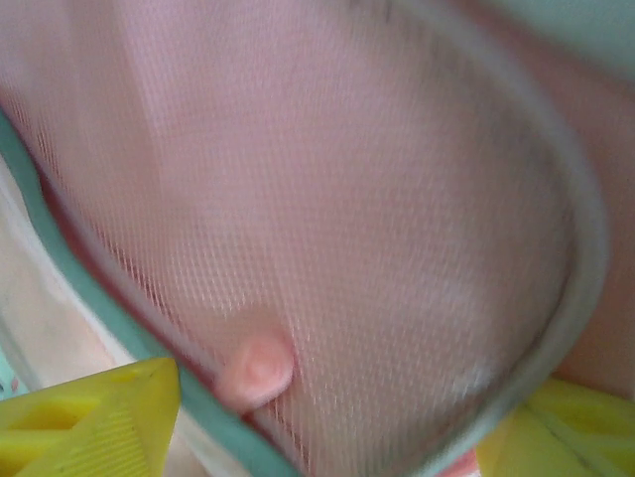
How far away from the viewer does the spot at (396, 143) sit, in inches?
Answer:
Looks like 2.8 inches.
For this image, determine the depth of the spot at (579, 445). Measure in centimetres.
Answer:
Its depth is about 5.7 centimetres.
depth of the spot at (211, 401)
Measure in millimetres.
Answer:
Maybe 92 millimetres.
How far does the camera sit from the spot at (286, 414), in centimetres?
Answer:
I'd say 8.6 centimetres.
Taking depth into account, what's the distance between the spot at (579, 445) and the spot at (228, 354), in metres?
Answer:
About 0.069 metres, straight-line.
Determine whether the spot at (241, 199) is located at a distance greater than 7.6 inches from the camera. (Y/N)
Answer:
N
